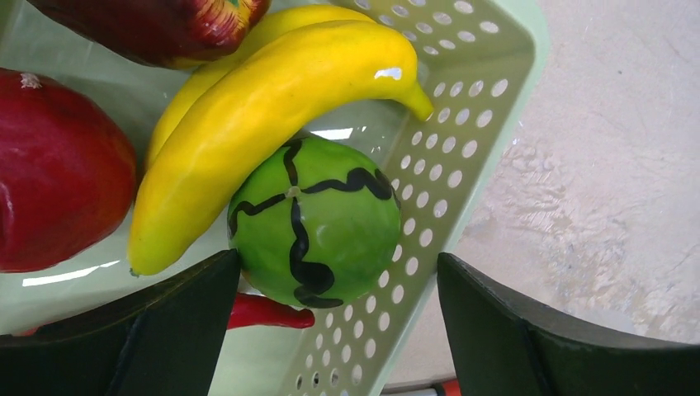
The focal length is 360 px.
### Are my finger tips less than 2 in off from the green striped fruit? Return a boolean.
True

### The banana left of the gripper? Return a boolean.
True

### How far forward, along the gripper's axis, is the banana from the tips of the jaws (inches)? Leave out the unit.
1.1

